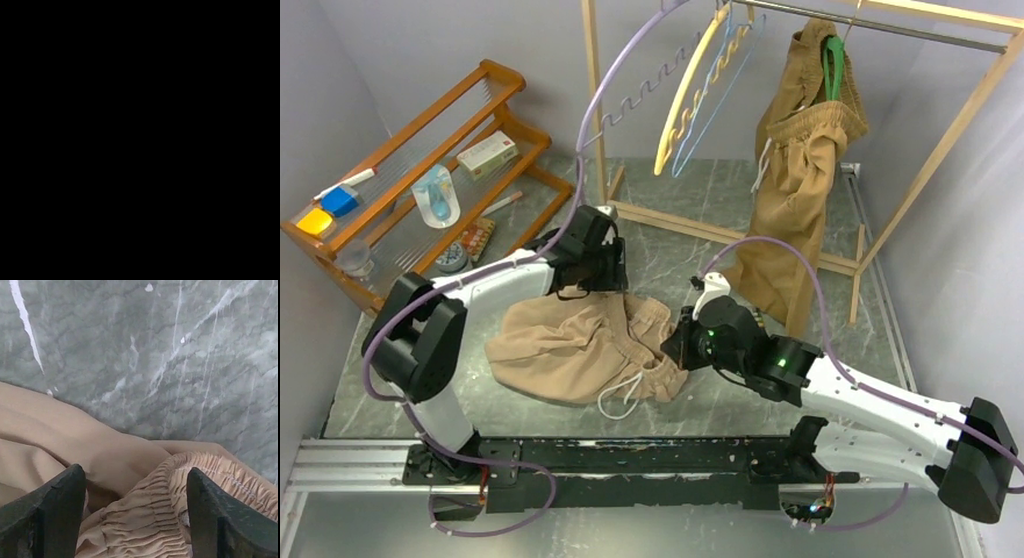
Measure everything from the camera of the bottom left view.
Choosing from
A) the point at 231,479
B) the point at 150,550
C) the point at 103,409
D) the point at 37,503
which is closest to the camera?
the point at 37,503

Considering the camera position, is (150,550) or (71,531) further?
(150,550)

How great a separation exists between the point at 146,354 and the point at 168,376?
0.019 meters

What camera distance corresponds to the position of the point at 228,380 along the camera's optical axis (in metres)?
0.214

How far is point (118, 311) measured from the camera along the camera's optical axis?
0.610 feet

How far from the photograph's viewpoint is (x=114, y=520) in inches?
5.84

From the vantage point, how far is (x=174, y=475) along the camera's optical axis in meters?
0.157

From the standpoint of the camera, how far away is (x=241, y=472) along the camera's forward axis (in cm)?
17.6

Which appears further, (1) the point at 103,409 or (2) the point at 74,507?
(1) the point at 103,409

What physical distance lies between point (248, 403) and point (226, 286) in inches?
2.99

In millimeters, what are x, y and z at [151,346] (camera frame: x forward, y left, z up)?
(195, -8, 42)

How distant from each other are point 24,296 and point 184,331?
0.296ft

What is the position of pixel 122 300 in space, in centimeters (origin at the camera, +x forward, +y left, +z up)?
(18.5, 0.9, 6.5)

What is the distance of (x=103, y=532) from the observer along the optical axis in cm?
14.7

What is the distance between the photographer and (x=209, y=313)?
0.200 metres

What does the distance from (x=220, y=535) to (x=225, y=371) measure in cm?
14.9

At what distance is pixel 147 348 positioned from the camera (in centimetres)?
19.5

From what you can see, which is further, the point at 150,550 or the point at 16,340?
the point at 16,340

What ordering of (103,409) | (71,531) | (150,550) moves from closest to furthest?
(71,531)
(150,550)
(103,409)

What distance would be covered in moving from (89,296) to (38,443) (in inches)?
3.26

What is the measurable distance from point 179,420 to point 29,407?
9.1 centimetres

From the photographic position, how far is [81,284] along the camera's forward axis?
0.584ft

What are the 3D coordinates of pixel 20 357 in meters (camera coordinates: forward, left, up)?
(0.178, 0.063, 0.032)
